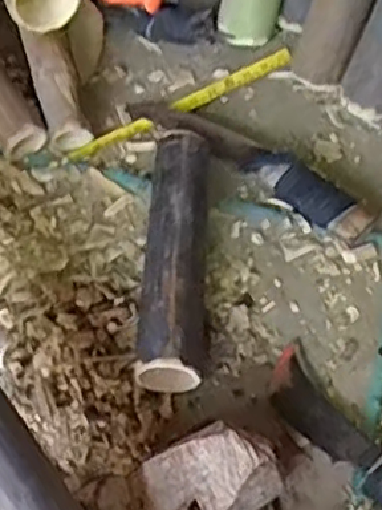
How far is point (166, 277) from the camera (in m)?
0.697
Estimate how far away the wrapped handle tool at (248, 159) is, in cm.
82.8
